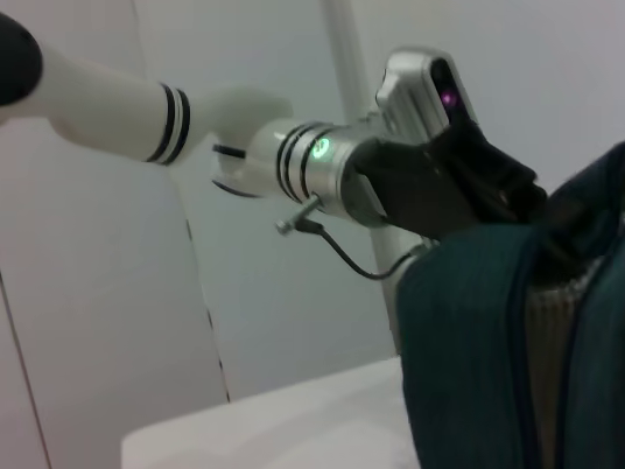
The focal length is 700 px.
In the depth comparison of the surface at (250, 208) and the surface at (148, 457), the closer one is the surface at (148, 457).
Measured from the camera, the surface at (12, 320) is 1.39 m away.
Between the surface at (131, 424) and the surface at (69, 228), the distance is 0.41 m.
The depth at the surface at (127, 380) is 1.43 m.
Measured from the camera, the surface at (267, 240) is 1.44 m away.
